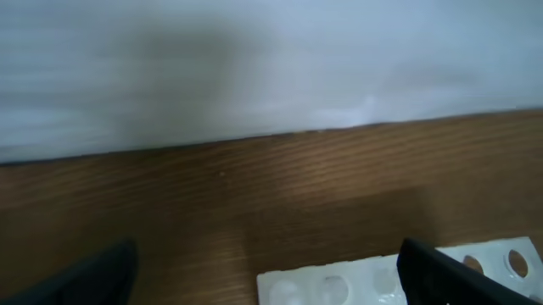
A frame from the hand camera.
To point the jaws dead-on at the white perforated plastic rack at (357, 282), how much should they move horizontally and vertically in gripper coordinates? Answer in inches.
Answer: Go 2.1in to the right and 2.7in down.
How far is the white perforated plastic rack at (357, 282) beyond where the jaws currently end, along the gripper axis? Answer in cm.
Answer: Looks like 4.4cm.
